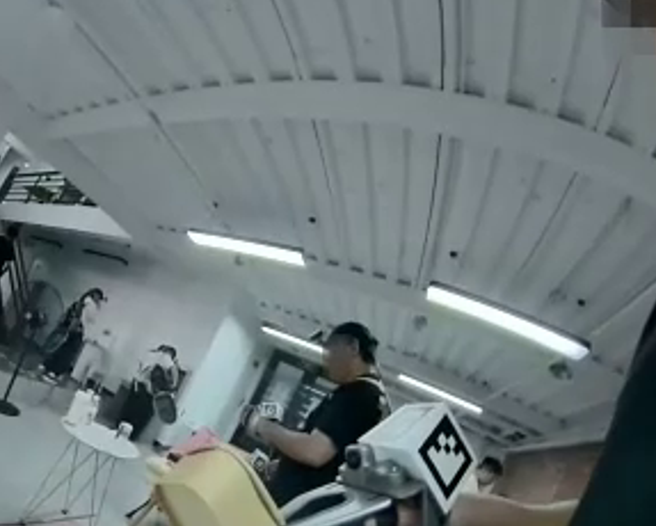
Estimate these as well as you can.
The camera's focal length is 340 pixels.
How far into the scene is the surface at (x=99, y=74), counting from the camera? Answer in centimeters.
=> About 221.7 cm
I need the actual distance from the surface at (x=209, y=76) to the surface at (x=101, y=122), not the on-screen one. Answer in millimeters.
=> About 1079 mm
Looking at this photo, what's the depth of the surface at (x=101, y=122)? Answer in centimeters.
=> About 247.3 cm
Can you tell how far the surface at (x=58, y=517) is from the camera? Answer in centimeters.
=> About 118.0 cm
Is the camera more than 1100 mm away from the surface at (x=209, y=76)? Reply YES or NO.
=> YES
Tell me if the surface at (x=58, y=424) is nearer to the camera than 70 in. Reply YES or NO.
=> NO
